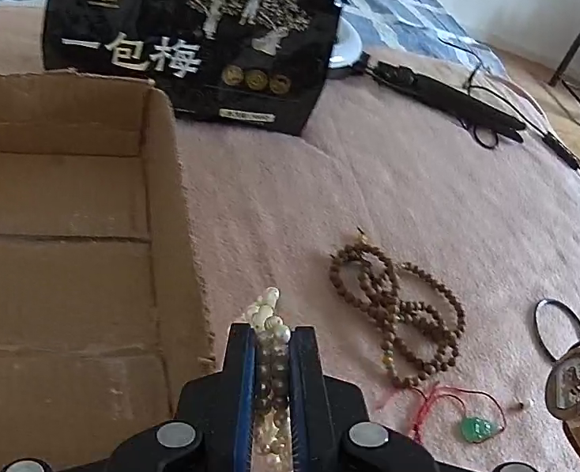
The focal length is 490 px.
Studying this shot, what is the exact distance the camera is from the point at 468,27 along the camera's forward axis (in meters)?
1.851

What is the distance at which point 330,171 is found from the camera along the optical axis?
412mm

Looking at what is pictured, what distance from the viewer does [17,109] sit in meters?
0.289

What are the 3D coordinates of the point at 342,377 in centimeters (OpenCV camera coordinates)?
(3.2, 8.5, 28.4)

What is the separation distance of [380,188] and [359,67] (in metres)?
0.195

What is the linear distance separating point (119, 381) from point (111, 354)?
17 mm

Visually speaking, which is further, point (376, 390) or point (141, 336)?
point (376, 390)

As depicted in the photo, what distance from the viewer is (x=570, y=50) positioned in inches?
68.98

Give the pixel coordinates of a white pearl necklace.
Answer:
(267, 316)

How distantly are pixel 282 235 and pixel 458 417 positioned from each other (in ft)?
0.574

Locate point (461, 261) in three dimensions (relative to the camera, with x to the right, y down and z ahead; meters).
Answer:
(0.142, 0.022, 0.388)

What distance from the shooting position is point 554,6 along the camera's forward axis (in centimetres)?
180.6

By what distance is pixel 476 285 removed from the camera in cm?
37.5

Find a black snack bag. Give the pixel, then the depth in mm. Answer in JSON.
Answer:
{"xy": [196, 34], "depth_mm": 357}

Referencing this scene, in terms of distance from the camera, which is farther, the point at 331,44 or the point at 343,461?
the point at 331,44

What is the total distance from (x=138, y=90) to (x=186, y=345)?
18.0 cm

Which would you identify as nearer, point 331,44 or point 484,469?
point 484,469

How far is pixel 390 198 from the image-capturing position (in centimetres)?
41.4

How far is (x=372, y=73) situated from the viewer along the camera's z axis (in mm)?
550
